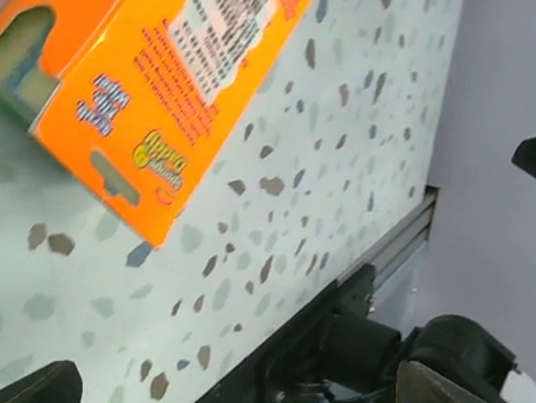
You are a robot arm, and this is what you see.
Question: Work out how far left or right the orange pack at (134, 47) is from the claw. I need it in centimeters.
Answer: 2.9 cm left.

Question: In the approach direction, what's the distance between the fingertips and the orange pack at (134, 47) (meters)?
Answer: About 0.073 m along the axis.

